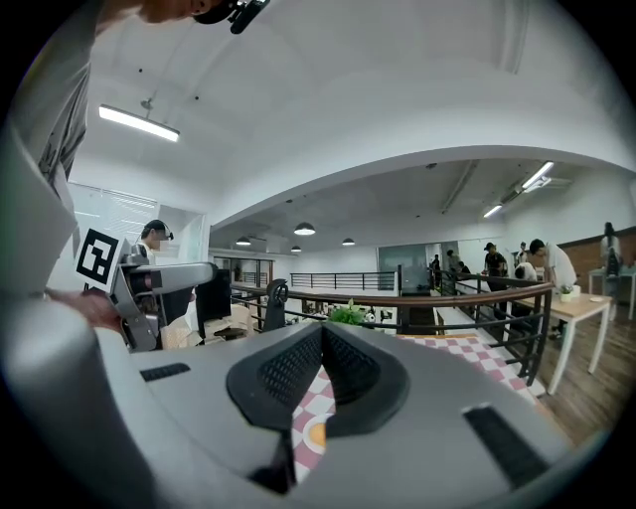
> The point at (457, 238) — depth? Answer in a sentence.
The point at (457, 238) has a depth from the camera of 4.539 m.
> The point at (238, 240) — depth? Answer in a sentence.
The point at (238, 240) has a depth from the camera of 4.942 m.
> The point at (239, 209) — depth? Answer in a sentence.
The point at (239, 209) has a depth from the camera of 2.146 m.
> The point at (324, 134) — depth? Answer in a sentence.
The point at (324, 134) has a depth from the camera of 1.471 m.
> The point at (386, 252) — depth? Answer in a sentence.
The point at (386, 252) has a depth from the camera of 6.397 m.
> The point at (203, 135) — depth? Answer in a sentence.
The point at (203, 135) has a depth from the camera of 1.919 m.
